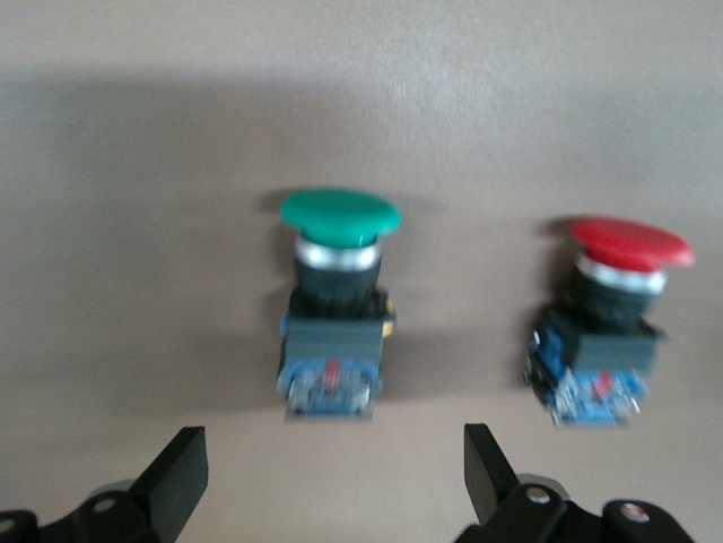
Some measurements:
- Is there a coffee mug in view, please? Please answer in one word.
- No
- Let me know how far beyond the green-capped button at x=336, y=307 the spot at pixel x=177, y=410 sits along the viewing direction. Say it as you would aloud.
- Three centimetres.
- which is deeper the spot at pixel x=377, y=229 or the spot at pixel x=28, y=387
- The spot at pixel x=28, y=387.
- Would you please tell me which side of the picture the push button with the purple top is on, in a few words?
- No top is purple.
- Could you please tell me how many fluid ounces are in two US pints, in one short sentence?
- Two US pints contain 32 US fluid ounces.
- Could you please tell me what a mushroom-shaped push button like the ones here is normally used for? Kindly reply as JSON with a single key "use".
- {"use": "starting, stopping or otherwise controlling a machine or electrical circuit when pressed"}
